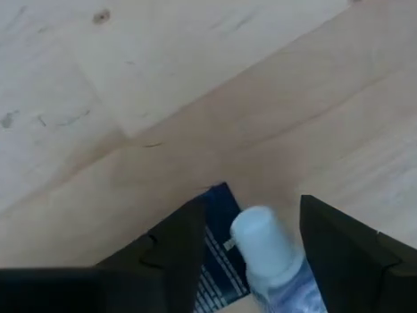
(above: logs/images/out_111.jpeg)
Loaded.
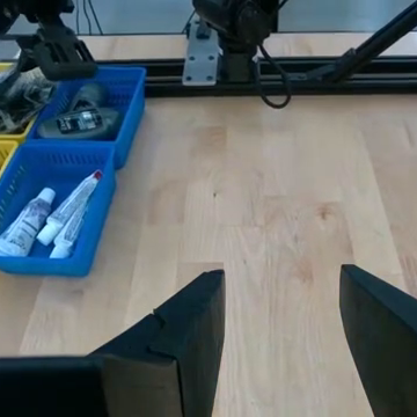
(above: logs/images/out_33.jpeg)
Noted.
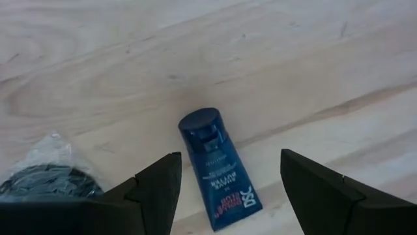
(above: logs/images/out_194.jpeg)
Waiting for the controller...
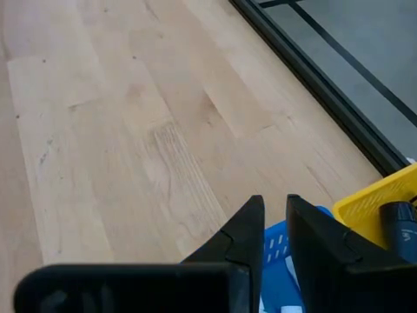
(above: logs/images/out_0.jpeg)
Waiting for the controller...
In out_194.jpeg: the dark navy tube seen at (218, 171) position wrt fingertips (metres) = 0.004 left, 0.029 down, 0.030 forward
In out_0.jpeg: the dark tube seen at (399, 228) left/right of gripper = right
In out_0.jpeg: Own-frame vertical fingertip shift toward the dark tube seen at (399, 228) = down
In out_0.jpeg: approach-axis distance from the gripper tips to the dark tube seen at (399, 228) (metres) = 0.090
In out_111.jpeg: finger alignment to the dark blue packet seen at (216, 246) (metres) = 0.012 left, 0.011 down
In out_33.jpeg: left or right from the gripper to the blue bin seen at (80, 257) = left
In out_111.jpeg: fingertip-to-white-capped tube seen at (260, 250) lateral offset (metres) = 0.003 right
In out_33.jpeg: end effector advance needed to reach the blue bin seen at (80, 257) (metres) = 0.223
